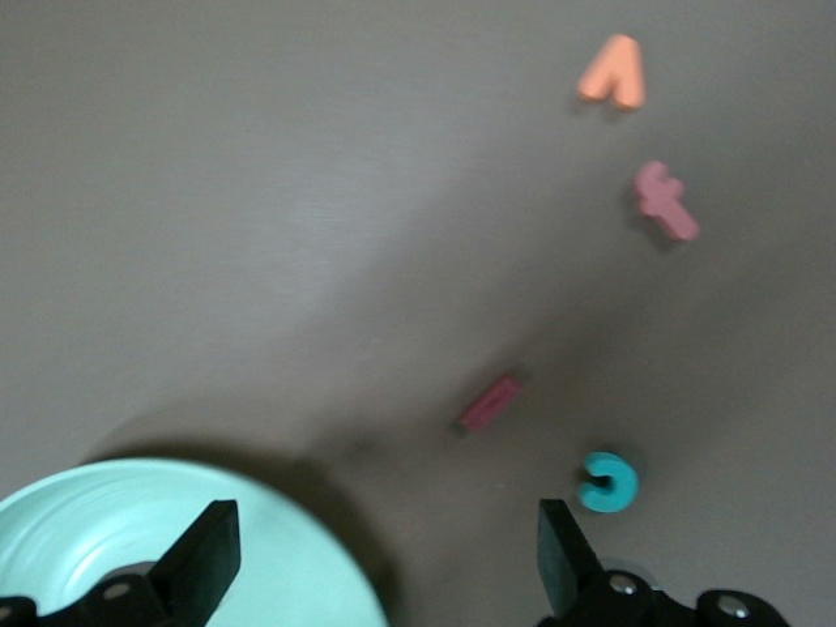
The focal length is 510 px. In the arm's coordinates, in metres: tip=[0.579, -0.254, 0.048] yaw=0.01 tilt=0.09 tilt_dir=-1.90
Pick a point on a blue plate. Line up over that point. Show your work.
Blue plate: at (94, 519)
Spot straight below the gripper: (402, 440)
Error right in the picture ≈ -0.135 m
Error up in the picture ≈ -0.032 m
Picture right, in the arm's axes = (cos(yaw), sin(yaw)) = (cos(0.01), sin(0.01)) = (1.000, 0.010)
Picture up, in the arm's axes = (-sin(yaw), cos(yaw)) = (-0.010, 1.000)
Move = error right × picture right + error up × picture up = -0.135 × (1.000, 0.010) + (-0.032) × (-0.010, 1.000) = (-0.135, -0.033) m
Goal = tip + move = (0.579, -0.254) + (-0.135, -0.033) = (0.444, -0.287) m
Length of the move = √((-0.135)² + (-0.033)²) = 0.139 m
Already lined up (within 0.02 m)? 0.139 ≥ 0.02, so no
